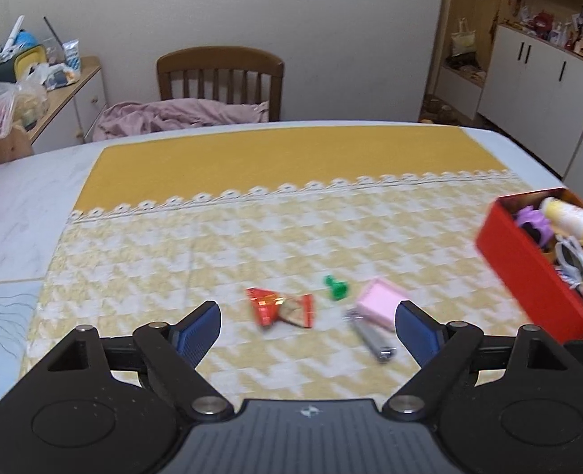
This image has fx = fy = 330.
depth to the yellow patterned tablecloth located at (222, 241) - 34.3 cm
estimated depth of the spot at (107, 200) - 38.7 cm
proximity winner the spot at (491, 63) vs the spot at (509, 231) - the spot at (509, 231)
estimated 3D distance, the spot at (509, 231) to the yellow patterned tablecloth located at (222, 241) - 29.8 cm
